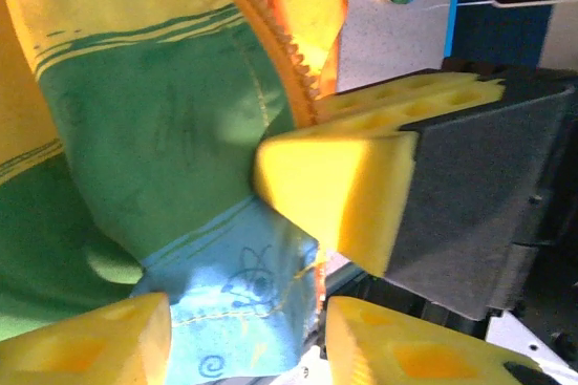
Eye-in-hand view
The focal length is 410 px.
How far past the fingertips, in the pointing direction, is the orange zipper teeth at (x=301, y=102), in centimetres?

It's 3.8cm.

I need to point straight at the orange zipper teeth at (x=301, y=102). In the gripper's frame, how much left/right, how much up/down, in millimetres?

Shift 14mm to the right and 39mm up.

